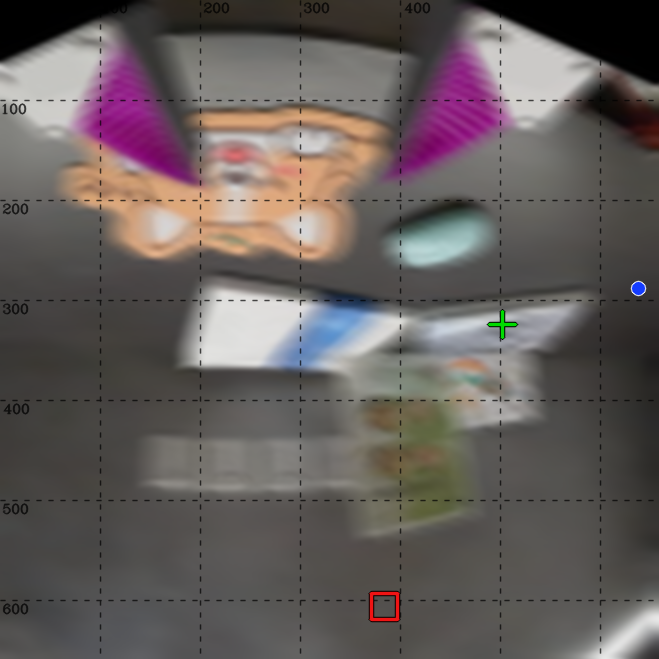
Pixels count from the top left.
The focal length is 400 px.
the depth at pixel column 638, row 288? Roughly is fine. I'd say 57 centimeters.
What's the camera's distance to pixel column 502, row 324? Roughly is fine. It's roughly 63 centimeters from the lens.
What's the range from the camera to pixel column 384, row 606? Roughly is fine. Looks like 60 centimeters.
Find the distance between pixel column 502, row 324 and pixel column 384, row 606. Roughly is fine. Straight line: 55 centimeters.
